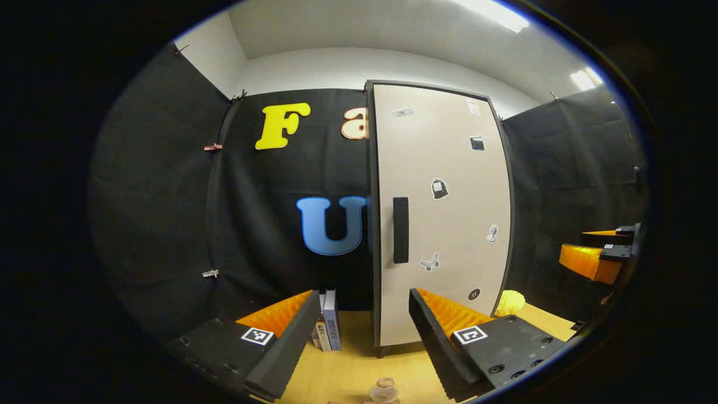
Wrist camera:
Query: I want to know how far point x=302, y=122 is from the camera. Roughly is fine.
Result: roughly 89 cm
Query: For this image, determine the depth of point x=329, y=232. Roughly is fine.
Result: roughly 84 cm
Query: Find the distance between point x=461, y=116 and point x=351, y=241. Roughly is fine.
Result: roughly 71 cm
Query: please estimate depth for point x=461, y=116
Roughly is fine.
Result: roughly 38 cm
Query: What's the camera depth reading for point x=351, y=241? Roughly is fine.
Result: roughly 84 cm
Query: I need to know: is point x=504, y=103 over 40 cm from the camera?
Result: yep
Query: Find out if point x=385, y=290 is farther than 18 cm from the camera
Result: yep
